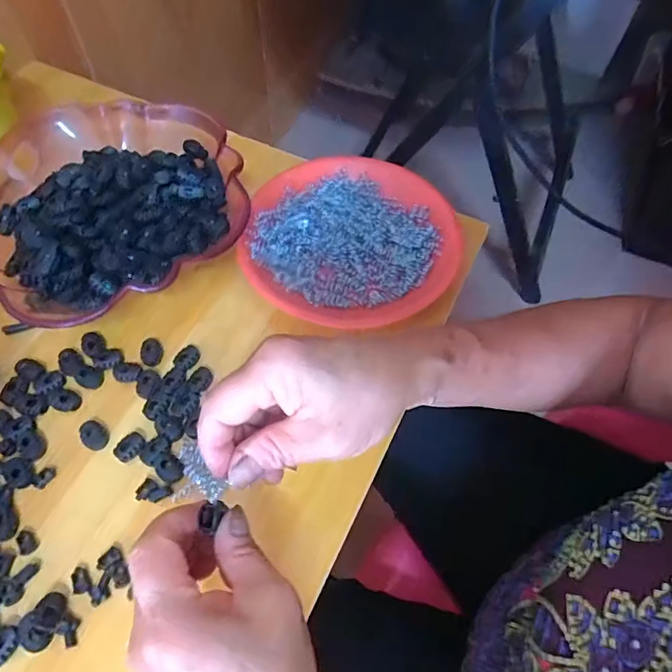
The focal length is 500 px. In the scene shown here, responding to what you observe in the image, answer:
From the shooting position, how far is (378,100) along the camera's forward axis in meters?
1.332

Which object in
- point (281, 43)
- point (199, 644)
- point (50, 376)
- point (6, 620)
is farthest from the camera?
point (281, 43)

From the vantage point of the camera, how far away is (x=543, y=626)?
244 millimetres

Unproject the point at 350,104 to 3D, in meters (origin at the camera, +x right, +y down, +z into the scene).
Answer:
(0.038, -0.648, 1.371)

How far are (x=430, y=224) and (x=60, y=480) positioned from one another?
0.362m

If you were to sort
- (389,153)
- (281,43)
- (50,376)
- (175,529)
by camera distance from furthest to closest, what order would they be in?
(389,153), (281,43), (50,376), (175,529)

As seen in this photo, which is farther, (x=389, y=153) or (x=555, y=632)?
(x=389, y=153)

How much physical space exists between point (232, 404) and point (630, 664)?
0.638 feet

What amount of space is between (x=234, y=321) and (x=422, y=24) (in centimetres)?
97.6

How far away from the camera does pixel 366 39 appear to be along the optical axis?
1.133 metres

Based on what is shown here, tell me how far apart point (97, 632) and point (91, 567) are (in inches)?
1.48

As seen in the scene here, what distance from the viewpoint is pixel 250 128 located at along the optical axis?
153.9 cm

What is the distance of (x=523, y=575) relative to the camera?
1.167ft

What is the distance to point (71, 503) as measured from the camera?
0.341 metres

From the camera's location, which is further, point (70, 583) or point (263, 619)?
point (70, 583)

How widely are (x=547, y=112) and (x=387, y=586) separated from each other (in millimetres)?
1259

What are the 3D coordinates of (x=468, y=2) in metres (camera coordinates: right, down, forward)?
(0.251, -0.636, 0.938)

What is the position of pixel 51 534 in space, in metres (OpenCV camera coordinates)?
(-0.190, 0.133, 0.330)

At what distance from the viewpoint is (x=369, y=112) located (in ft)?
4.539

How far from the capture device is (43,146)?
49.4 centimetres

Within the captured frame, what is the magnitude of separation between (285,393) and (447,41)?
1221mm

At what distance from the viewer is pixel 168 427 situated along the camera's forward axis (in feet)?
1.192

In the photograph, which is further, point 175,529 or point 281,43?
point 281,43
